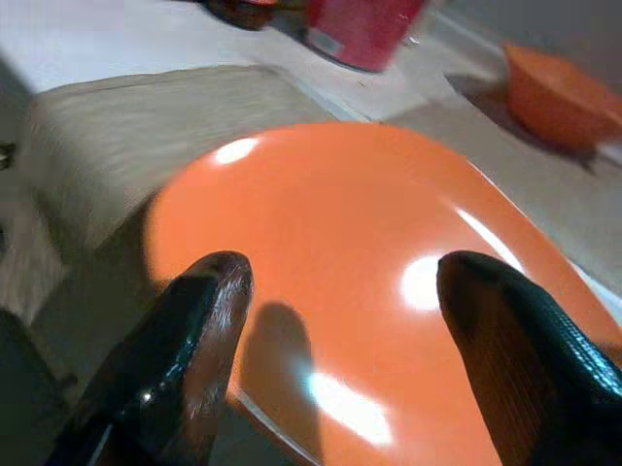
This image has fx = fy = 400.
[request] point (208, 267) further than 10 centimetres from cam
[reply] Nope
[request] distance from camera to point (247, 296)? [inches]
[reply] 4.0 inches
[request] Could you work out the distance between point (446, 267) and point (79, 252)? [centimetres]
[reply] 18.0 centimetres
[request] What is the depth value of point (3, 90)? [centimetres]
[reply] 22.2 centimetres
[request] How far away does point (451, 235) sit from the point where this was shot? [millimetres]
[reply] 231 millimetres
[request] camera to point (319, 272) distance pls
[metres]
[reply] 0.166 metres
